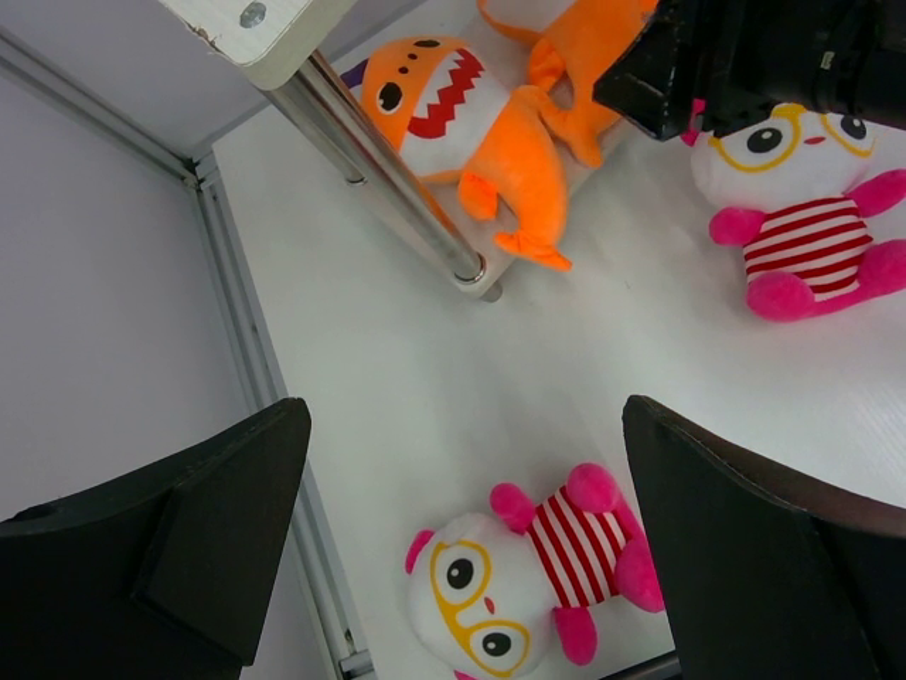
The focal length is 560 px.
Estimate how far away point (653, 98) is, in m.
0.307
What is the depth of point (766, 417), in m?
0.430
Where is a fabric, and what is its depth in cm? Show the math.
Position in the image: (576, 544)
Opposite edges: (559, 490), (608, 598)
Size in the image = sqrt((608 - 559)**2 + (598 - 490)**2) = 119 px
Real size ~ 8.3 cm
Distance from the camera = focal length * real size / size in the image = 560 * 8.3 / 119 = 39.1 cm
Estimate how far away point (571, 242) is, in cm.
51.6
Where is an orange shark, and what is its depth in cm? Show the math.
Position in the image: (473, 133)
Opposite edges: (382, 48), (567, 209)
Size in the image = sqrt((567 - 382)**2 + (209 - 48)**2) = 245 px
Real size ~ 18.9 cm
Distance from the camera = focal length * real size / size in the image = 560 * 18.9 / 245 = 43.2 cm
